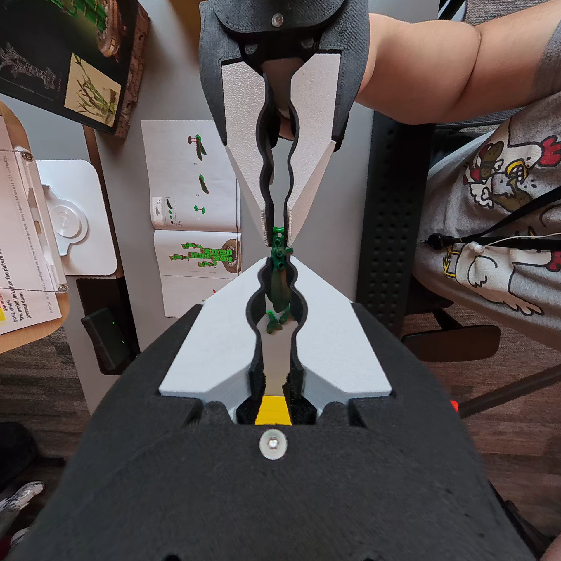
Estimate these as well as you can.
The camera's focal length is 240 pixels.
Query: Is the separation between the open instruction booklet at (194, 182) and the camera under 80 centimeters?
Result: Yep.
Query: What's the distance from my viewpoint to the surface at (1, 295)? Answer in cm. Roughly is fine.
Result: 32 centimeters.
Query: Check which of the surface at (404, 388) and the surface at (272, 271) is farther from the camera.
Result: The surface at (272, 271).
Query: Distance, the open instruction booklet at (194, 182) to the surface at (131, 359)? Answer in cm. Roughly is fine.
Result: 45 centimeters.
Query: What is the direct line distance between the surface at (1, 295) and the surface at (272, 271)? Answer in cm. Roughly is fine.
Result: 42 centimeters.
